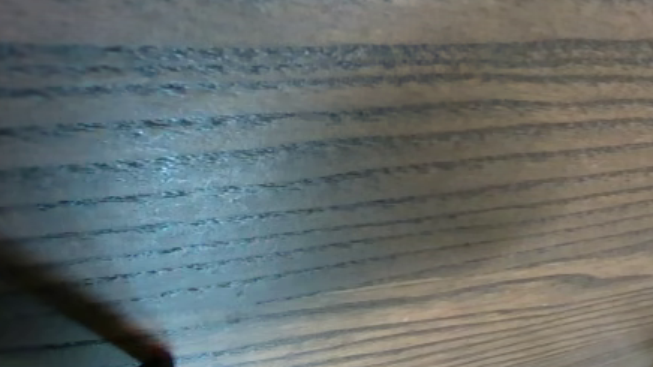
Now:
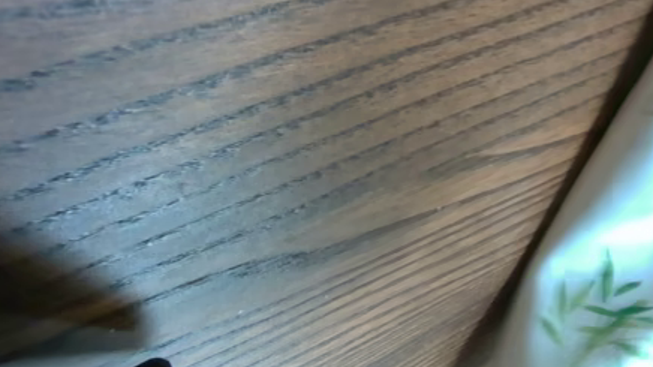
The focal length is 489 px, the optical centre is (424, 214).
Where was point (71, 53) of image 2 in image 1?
[635, 140]
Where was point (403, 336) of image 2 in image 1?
[571, 359]
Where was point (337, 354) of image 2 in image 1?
[543, 356]
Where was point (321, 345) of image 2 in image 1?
[545, 345]
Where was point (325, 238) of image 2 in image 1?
[608, 273]
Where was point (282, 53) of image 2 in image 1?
out of view
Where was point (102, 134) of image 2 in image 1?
[607, 181]
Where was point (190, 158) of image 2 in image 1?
[615, 204]
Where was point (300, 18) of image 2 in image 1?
out of view
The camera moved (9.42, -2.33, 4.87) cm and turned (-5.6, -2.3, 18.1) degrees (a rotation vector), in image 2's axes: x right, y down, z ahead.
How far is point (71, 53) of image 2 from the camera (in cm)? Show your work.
Same point in image 1: (635, 140)
Lens distortion: small
Corrected for the turn = (635, 140) rotated by (5.6, 2.3, -18.1) degrees = (622, 21)
Shift in x = 622 - 71 = 551 px
Pixels from centre = 622 - 424 = 198 px
Depth = (focal length · move right - pixels from centre · move ahead) / shift = (489 · 9.42 - 198 · 4.87) / 551 = (4606.38 - 964.26) / 551 = 3642.12 / 551 = 6.6 cm
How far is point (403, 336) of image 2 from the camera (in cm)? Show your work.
Same point in image 1: (571, 359)
Lens distortion: small
Corrected for the turn = (571, 359) rotated by (5.6, 2.3, -18.1) degrees = (620, 256)
Shift in x = 620 - 403 = 217 px
Pixels from centre = 620 - 424 = 196 px
Depth = (focal length · move right - pixels from centre · move ahead) / shift = (489 · 9.42 - 196 · 4.87) / 217 = (4606.38 - 954.52) / 217 = 3651.86 / 217 = 16.8 cm
